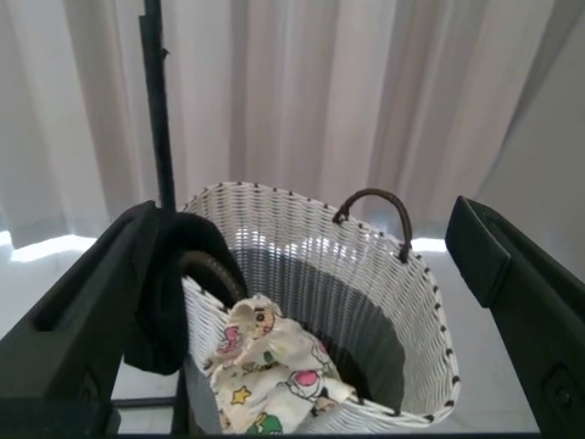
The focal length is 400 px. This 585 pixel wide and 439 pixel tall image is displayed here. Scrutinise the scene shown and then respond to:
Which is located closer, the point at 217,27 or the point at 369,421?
the point at 369,421

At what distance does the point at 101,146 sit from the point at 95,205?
16.5cm

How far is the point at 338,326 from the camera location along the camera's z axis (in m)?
0.804

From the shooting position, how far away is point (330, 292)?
0.781 m

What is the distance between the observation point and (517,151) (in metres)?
1.187

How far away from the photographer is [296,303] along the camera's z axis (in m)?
0.847

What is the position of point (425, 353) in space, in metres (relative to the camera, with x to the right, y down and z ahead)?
(0.173, 0.174, 0.522)

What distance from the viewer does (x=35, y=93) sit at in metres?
0.854

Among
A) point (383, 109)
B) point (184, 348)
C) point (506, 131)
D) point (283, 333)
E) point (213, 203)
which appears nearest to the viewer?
point (283, 333)

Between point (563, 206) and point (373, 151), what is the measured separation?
513 mm

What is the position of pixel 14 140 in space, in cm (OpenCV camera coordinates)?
(-67.4, -19.0, 90.7)

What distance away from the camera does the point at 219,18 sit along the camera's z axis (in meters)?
0.818

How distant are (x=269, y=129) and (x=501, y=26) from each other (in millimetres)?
615

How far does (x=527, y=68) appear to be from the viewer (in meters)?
1.059

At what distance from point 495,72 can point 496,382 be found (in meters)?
0.785

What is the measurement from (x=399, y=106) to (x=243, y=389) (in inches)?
30.52

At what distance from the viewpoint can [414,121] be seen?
103.9 cm

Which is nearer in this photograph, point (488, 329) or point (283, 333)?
point (283, 333)

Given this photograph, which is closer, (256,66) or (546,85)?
(256,66)

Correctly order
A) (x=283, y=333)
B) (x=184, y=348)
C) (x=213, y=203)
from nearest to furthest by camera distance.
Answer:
(x=283, y=333)
(x=184, y=348)
(x=213, y=203)

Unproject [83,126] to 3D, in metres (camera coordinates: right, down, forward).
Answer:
(-0.502, -0.224, 0.913)

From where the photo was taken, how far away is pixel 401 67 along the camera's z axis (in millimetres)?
918

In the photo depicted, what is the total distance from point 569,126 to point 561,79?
131 mm
